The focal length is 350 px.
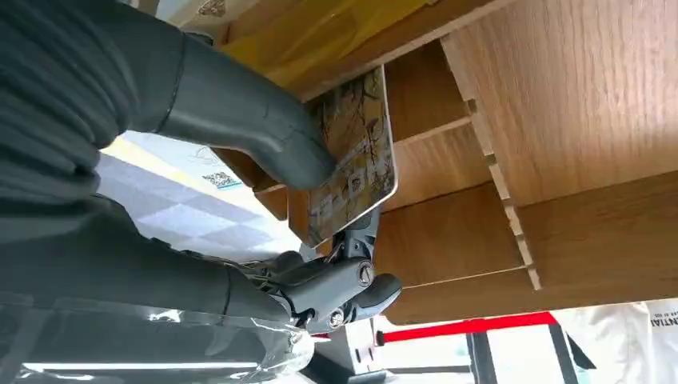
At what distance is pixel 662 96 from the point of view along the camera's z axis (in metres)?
0.16

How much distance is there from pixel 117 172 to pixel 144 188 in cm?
20.3

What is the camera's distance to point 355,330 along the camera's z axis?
4.352 ft

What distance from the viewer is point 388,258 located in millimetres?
235

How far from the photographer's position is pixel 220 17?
17.2 cm

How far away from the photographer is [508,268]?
0.20 metres

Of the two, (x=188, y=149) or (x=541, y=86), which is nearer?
(x=541, y=86)

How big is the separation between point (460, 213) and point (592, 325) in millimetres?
757

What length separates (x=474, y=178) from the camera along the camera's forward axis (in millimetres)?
217

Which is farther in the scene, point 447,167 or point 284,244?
point 284,244

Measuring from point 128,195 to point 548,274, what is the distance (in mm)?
2311

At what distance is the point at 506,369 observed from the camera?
297.6 cm

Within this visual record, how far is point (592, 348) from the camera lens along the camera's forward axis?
0.76 metres

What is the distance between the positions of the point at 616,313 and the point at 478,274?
766 mm

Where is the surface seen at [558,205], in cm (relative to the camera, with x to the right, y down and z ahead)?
(14.0, 0.7, 21.9)

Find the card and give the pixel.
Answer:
[352,155]

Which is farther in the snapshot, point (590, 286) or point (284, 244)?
point (284, 244)

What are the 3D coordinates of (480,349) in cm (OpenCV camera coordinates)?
(127.4, 139.5, 309.7)
